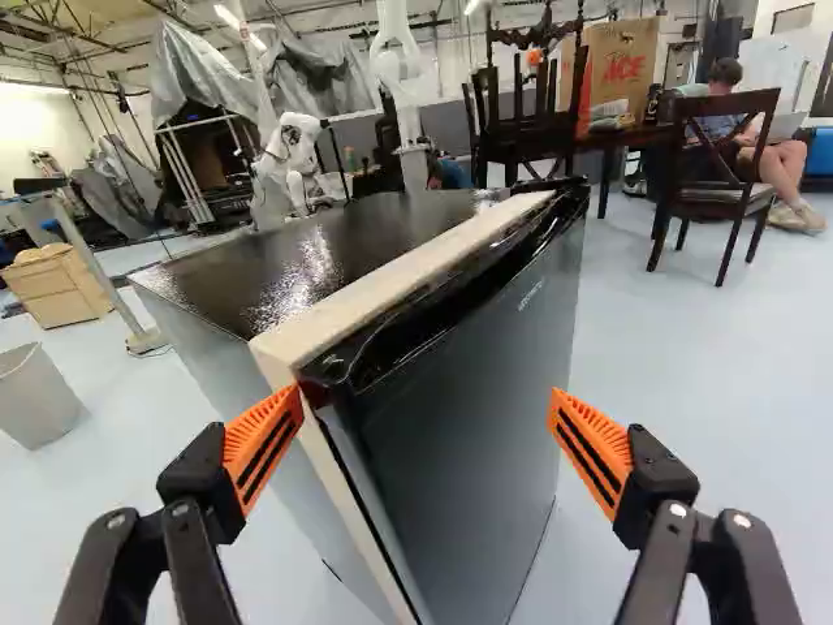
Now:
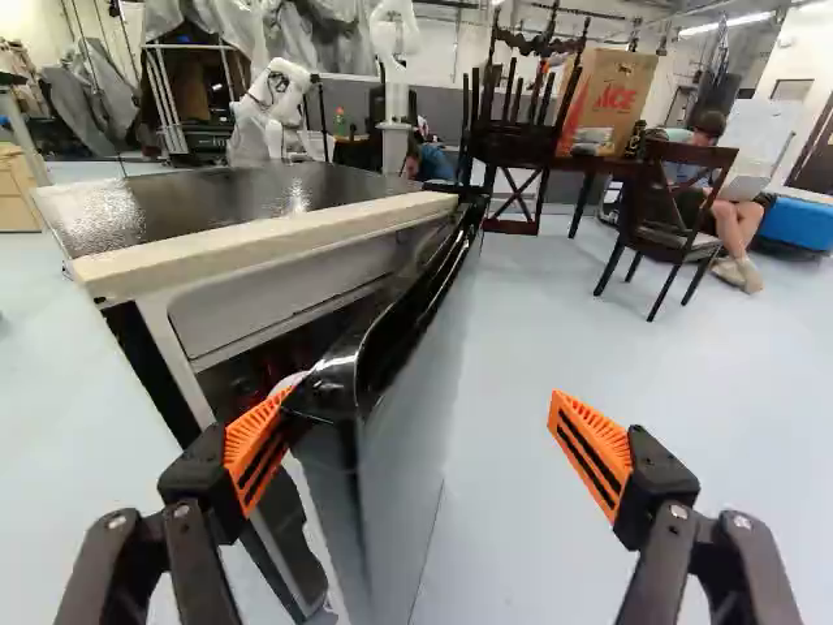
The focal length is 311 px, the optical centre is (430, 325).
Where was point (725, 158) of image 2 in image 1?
[767, 100]
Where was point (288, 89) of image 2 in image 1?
[300, 139]
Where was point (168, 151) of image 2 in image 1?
[196, 222]
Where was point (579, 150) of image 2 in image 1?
[599, 127]
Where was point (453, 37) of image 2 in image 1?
[433, 55]
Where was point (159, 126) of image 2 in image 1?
[184, 202]
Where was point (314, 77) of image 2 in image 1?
[323, 122]
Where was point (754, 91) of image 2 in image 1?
[752, 30]
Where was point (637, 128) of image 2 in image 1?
[652, 92]
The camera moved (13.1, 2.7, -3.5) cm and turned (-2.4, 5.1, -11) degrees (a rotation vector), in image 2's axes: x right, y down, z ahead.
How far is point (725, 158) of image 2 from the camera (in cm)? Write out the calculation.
In image 1: (767, 100)
Lens distortion: too large to triangulate
Depth by eye ≈ 134.9 cm
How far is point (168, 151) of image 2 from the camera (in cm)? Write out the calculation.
In image 1: (196, 222)
Lens distortion: small
Without the rotation = (196, 222) rotated by (2.4, -5.1, 11) degrees = (173, 149)
Disparity in x = 173 - 168 = 5 px, too small to triangulate
Depth by eye ≈ 445.5 cm
